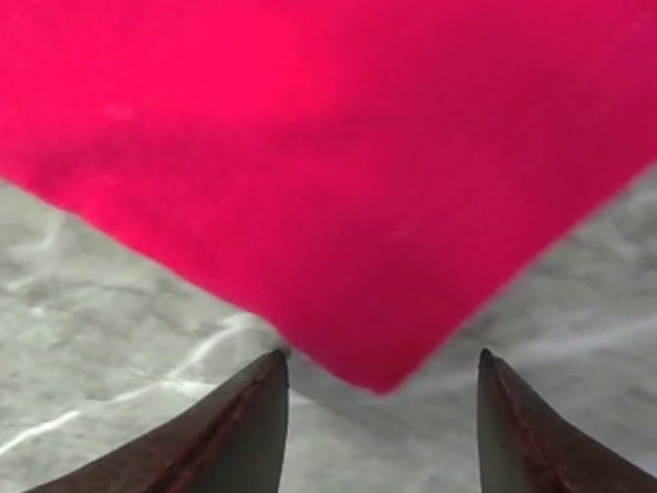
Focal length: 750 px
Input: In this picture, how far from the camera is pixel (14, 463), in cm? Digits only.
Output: 17
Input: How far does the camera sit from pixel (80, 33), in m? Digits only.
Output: 0.11
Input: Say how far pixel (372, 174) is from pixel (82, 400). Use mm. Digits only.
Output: 82
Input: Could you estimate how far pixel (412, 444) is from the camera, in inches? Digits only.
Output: 7
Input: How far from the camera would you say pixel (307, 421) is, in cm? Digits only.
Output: 16
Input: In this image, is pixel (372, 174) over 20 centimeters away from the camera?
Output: No.
